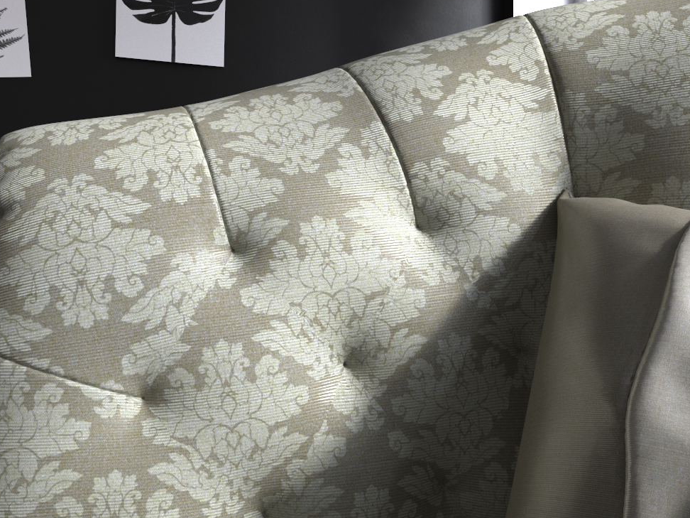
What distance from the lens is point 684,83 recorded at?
2.29 feet

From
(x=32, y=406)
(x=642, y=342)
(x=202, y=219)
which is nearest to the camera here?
(x=642, y=342)

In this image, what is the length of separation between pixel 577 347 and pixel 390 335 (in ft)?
0.71

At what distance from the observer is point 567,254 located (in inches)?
24.8

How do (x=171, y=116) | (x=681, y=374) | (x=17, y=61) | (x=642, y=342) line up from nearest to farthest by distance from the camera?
1. (x=681, y=374)
2. (x=642, y=342)
3. (x=171, y=116)
4. (x=17, y=61)

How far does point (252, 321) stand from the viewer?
0.65 meters

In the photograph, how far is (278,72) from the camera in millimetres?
2559

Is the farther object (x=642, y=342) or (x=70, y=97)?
(x=70, y=97)

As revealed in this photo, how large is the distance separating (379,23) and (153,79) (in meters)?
0.96

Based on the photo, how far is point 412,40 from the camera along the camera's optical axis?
2714 mm

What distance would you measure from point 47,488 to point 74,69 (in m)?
2.12

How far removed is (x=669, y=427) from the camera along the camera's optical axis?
0.42m

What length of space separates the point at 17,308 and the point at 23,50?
2051 mm

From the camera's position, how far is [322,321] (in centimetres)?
67

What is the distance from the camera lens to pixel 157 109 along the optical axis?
243 cm

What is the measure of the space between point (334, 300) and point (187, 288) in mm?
155

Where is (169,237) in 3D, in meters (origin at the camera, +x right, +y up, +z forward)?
(-0.18, 0.02, 0.65)

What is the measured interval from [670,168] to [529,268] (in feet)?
0.60

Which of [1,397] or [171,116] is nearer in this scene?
[1,397]

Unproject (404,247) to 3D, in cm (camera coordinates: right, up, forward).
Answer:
(7, 1, 71)

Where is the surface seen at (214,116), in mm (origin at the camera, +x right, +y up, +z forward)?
(-158, 171, 764)

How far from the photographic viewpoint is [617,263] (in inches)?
21.9

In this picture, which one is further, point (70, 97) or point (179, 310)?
point (70, 97)
